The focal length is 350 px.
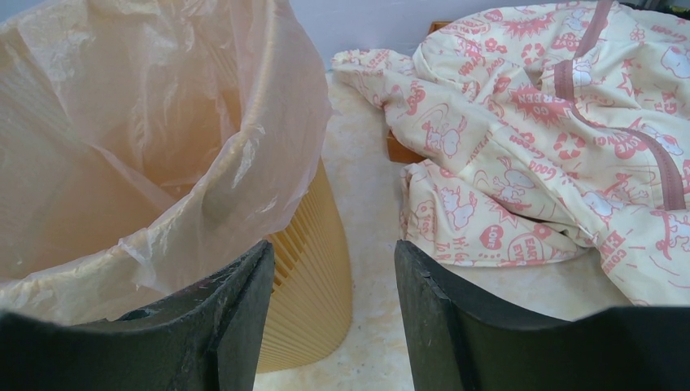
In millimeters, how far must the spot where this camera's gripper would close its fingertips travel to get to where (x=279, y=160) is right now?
43

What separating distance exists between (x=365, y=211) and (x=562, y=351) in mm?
413

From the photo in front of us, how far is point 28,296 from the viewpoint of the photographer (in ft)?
0.358

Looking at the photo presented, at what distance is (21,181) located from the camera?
0.260 meters

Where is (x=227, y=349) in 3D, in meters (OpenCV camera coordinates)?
(-0.029, 0.037, 0.086)

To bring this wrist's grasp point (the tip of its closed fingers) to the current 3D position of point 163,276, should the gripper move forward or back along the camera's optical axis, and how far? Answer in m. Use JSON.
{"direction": "back", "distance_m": 0.031}

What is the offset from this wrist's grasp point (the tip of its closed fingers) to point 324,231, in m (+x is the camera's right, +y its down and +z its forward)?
(-0.012, 0.006, 0.128)

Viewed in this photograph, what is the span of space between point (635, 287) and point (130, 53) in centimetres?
43.5

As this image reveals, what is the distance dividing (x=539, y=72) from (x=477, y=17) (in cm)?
19.8

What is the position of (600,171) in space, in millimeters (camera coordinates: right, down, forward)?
(248, -26, 337)

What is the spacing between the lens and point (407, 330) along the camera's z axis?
0.403 ft

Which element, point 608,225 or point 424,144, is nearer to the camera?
point 608,225

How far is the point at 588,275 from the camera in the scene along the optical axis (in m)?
0.353

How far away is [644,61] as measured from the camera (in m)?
0.346

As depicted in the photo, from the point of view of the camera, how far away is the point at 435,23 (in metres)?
0.573

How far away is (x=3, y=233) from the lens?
245mm

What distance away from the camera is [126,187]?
0.319m

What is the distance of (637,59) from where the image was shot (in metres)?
0.350

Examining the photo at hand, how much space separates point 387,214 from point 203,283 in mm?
363

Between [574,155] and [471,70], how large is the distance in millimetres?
152

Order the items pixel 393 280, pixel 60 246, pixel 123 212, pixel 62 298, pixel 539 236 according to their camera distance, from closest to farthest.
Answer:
1. pixel 62 298
2. pixel 60 246
3. pixel 123 212
4. pixel 539 236
5. pixel 393 280

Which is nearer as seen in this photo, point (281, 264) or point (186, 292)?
point (186, 292)

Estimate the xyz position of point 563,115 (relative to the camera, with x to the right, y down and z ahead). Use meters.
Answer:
(0.209, -0.079, 0.333)

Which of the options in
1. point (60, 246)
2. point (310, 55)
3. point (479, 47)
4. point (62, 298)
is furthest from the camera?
point (479, 47)

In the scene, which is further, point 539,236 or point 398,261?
point 539,236

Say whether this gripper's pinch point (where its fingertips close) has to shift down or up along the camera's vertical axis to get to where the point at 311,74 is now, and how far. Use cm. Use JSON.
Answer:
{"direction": "up", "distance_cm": 8.7}

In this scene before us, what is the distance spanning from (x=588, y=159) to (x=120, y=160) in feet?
1.443
